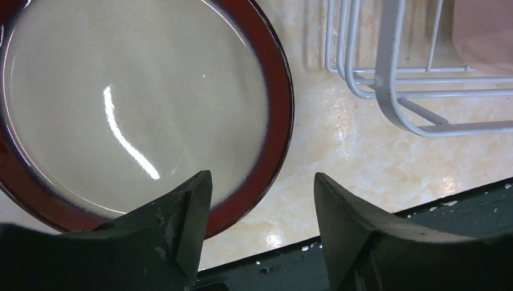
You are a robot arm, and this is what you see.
**Identify whether the dish rack at 394,98 is left or right of the gripper in the image.**
Looks like right.

